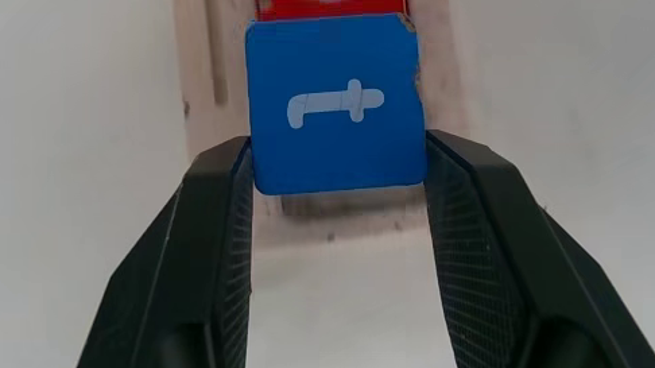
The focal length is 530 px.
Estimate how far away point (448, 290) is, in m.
0.091
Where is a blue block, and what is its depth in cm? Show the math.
Position in the image: (333, 90)
Opposite edges: (329, 18), (342, 189)
Span in the image = √((342 - 329)² + (189 - 18)²) = 171 px
Real span ≈ 3.1 cm
Distance from the camera = focal length · real span / span in the image = 530 · 3.1 / 171 = 9.6 cm
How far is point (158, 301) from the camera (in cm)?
6.0
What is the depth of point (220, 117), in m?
0.119
